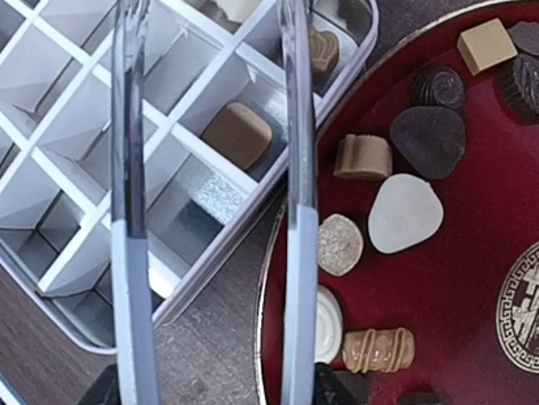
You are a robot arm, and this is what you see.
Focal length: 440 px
**Does moving the red plate located at (526, 183) to the image centre require decreasing its x-coordinate?**
yes

**Measuring sideways from the red plate located at (526, 183), which edge of the frame, left or right, could a ruler reach only in the longest distance?**
left

